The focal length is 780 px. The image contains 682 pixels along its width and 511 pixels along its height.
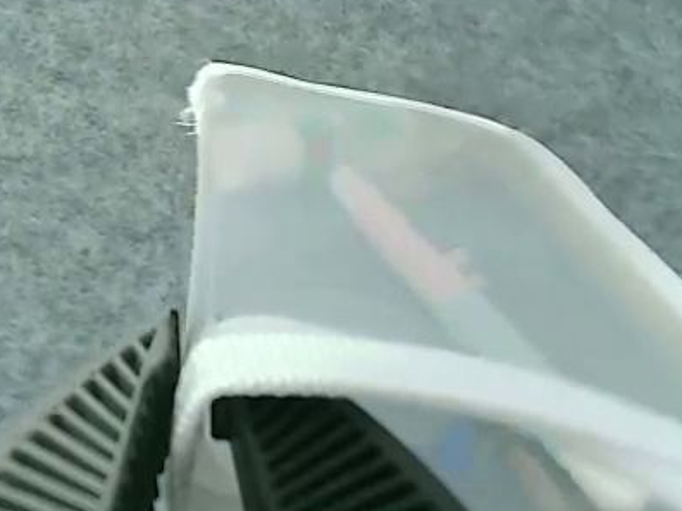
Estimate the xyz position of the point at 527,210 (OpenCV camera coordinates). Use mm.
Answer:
(69, -17, 297)

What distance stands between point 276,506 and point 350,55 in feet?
0.760

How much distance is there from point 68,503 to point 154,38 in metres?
0.226

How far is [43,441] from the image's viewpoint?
0.098 meters

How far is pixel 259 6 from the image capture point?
294 mm

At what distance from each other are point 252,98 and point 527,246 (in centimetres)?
11.3

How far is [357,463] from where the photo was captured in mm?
97

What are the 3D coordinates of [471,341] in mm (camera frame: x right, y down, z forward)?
(44, 29, 267)

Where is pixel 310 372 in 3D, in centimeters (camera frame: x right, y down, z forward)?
(-0.4, 1.6, 10.9)

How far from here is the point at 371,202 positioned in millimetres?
277

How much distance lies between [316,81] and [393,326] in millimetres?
98

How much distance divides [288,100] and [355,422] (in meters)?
0.193

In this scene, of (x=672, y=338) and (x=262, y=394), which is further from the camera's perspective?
(x=672, y=338)

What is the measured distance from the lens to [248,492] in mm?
98

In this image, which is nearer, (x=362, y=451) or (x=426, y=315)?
(x=362, y=451)

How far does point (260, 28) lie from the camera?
0.960 feet

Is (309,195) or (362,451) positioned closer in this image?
(362,451)

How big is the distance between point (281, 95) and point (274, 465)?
20.0 centimetres

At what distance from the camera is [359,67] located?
0.976ft

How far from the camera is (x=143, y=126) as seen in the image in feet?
0.903

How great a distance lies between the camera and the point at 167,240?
26.9 cm
